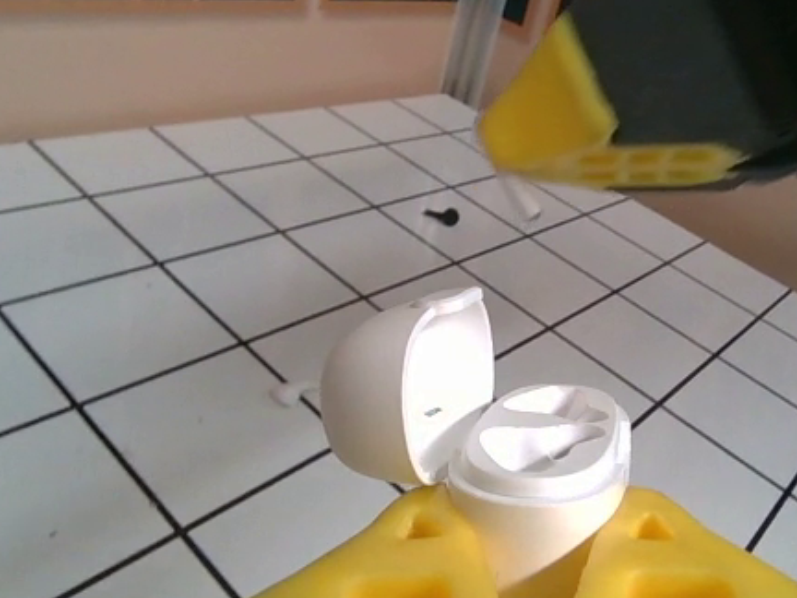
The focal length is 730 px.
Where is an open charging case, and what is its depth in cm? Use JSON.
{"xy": [515, 456], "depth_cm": 9.0}
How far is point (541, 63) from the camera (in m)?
0.18
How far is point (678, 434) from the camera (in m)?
0.49
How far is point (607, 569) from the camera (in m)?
0.07
